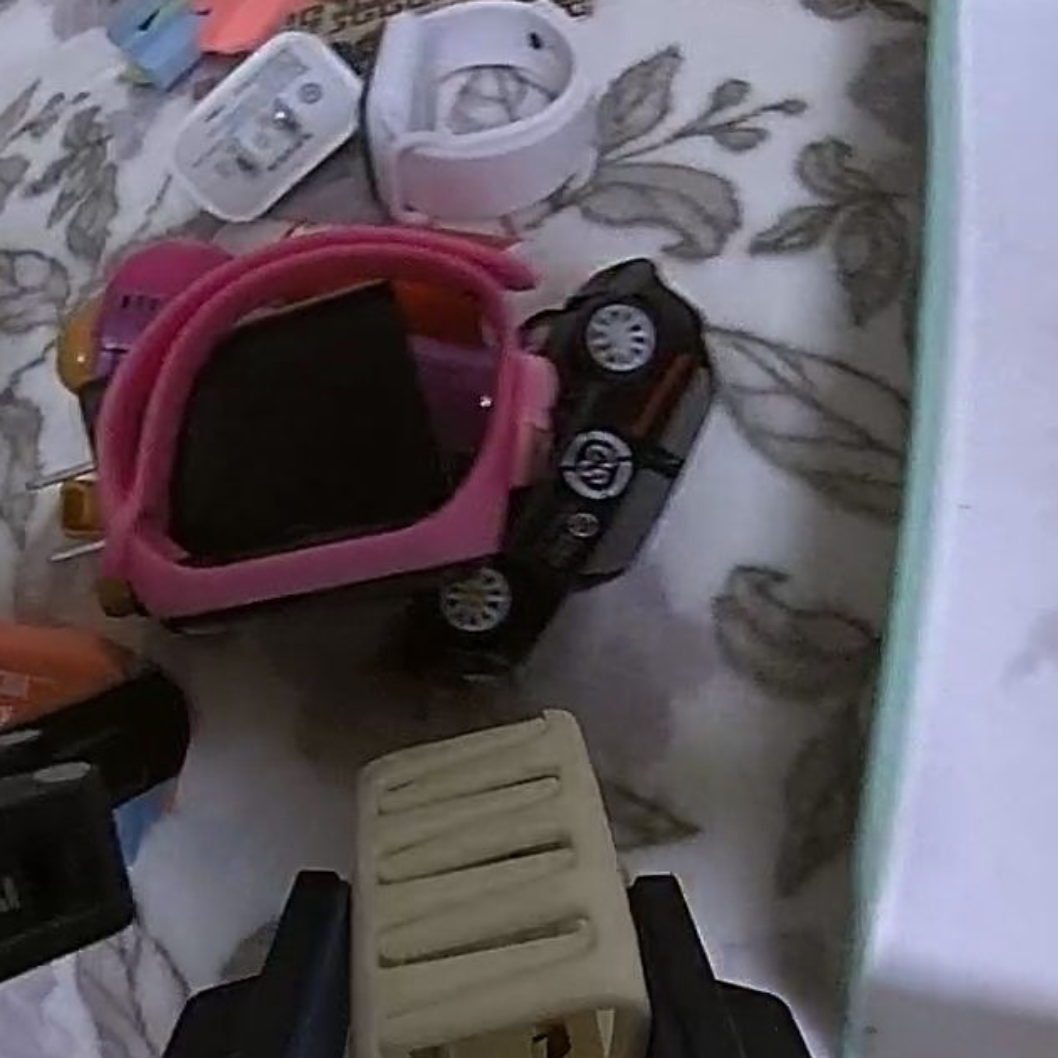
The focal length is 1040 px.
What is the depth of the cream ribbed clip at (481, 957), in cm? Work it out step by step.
Physical span ≈ 3.0 cm
Edges: (352, 980), (635, 930)
Apparent span = √((635 − 352)² + (980 − 930)²) = 287 px
Distance = focal length × physical span ÷ apparent span = 1040 × 3.0 ÷ 287 = 10.9 cm
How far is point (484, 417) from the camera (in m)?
0.136
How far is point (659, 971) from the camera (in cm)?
9.6
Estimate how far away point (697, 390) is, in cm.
15.3
